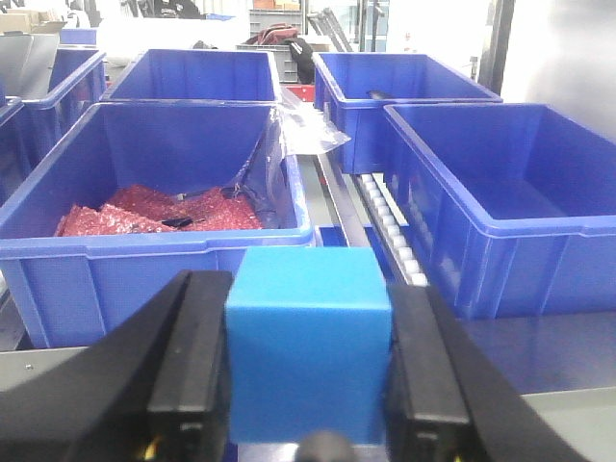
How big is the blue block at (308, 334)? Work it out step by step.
True size ≈ 4.2 cm
Edges: (308, 247), (308, 432)
Size in pixels = 432 - 247 = 185 px
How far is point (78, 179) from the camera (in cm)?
72.9
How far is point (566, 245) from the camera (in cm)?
56.1
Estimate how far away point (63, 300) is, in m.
0.53
